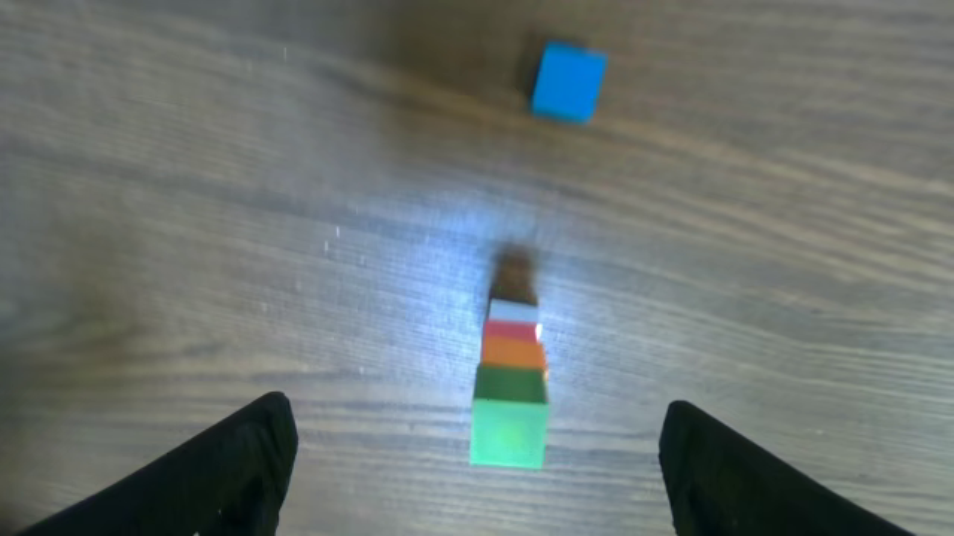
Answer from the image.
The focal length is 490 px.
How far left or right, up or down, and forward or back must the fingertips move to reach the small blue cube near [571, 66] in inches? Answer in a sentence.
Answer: The fingertips will meet the small blue cube near [571, 66] after a gripper-frame move of 1.5in right, 2.1in up and 5.9in forward.
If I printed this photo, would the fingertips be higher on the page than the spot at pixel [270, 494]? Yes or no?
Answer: Yes.
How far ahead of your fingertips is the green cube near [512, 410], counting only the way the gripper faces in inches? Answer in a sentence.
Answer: Along the tool axis, the green cube near [512, 410] sits beyond the tool tip by 1.9in.
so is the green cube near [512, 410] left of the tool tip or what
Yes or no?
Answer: No
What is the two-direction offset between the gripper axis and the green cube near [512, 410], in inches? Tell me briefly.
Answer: Shift 0.4in right and 1.7in down.
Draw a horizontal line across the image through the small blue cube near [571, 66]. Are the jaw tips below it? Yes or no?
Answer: Yes.
